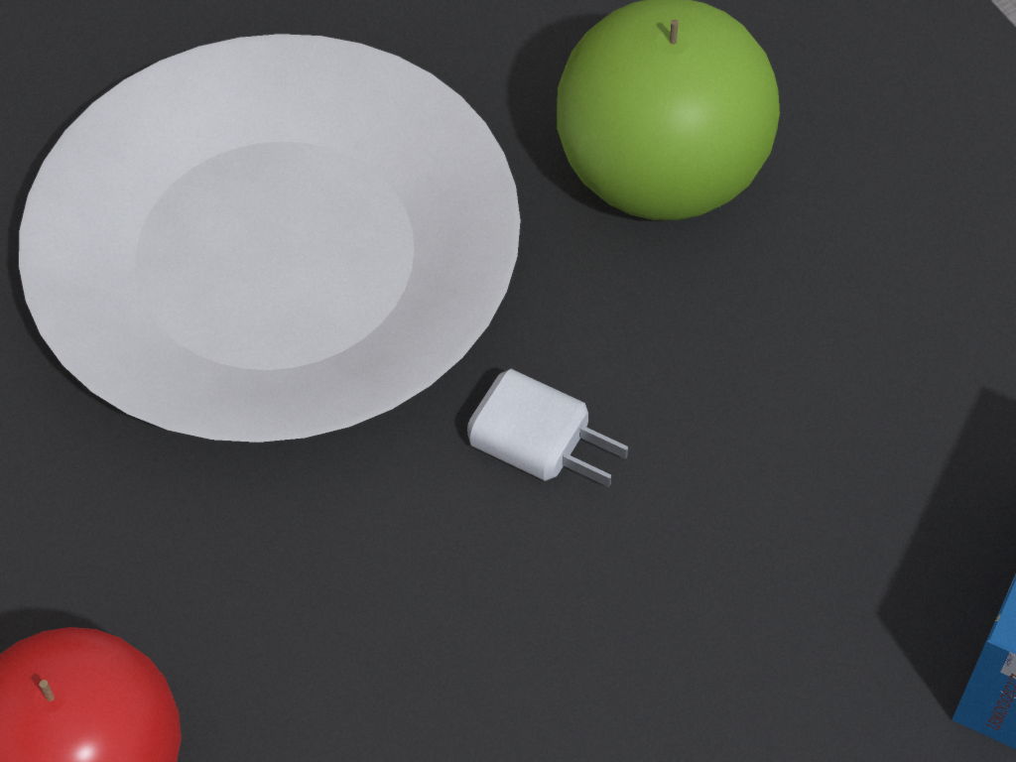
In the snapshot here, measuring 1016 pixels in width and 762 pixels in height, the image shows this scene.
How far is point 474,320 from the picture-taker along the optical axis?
0.744 metres

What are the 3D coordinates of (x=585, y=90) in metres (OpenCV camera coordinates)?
(0.028, -0.103, 0.744)

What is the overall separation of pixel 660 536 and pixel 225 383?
0.163m

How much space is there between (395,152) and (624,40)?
0.350ft

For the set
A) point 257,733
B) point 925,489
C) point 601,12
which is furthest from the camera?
point 601,12

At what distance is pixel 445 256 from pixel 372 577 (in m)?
0.129

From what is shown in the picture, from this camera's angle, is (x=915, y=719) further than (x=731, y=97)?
No

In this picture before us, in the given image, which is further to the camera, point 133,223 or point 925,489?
point 133,223

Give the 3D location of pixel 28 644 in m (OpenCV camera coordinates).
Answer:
(-0.147, 0.081, 0.641)

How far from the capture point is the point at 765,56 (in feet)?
2.496

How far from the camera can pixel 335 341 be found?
759mm

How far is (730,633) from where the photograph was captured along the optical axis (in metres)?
0.701

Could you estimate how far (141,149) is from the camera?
797 mm

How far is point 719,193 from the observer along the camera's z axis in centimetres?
75.4

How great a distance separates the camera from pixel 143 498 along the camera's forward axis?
2.396 feet

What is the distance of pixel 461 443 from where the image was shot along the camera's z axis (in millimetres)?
741

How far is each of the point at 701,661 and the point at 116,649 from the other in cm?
19.2
